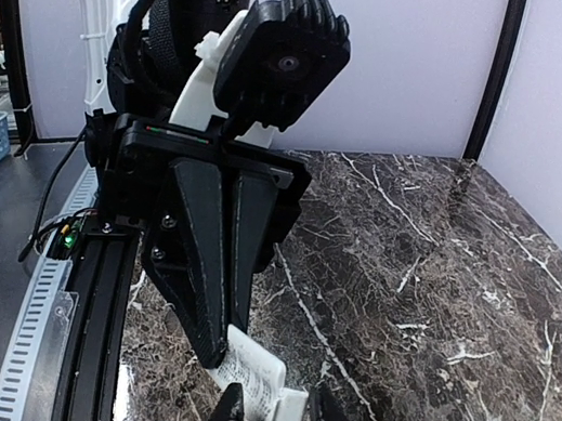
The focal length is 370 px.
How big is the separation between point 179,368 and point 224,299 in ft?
0.80

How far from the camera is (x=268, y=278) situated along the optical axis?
437 millimetres

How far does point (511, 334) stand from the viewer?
389mm

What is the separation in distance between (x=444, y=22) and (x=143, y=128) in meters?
0.74

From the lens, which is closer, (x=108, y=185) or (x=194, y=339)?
(x=194, y=339)

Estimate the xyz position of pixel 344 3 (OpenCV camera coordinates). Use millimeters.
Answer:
(120, -386, 613)

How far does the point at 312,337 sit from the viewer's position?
37.5cm

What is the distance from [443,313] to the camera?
414 mm

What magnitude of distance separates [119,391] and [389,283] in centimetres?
33.4

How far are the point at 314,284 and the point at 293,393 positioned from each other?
1.156 ft

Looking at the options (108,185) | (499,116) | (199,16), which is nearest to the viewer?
(108,185)

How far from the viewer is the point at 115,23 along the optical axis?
256 mm

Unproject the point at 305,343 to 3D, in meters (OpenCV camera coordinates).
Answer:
(0.026, 0.138, 0.367)

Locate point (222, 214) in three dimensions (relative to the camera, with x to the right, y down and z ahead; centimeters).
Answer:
(-2.3, 0.2, 14.5)

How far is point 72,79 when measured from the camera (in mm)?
608

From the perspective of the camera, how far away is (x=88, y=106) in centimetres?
40.3

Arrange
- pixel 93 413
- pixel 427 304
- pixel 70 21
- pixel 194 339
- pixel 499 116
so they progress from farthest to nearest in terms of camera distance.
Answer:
pixel 499 116
pixel 70 21
pixel 427 304
pixel 93 413
pixel 194 339

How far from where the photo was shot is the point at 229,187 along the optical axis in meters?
0.16

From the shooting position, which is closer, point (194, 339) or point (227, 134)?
point (194, 339)

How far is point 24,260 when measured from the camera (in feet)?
1.29

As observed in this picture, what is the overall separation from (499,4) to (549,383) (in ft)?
2.48

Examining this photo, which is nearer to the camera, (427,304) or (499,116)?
(427,304)

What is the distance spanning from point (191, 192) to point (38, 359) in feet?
0.98
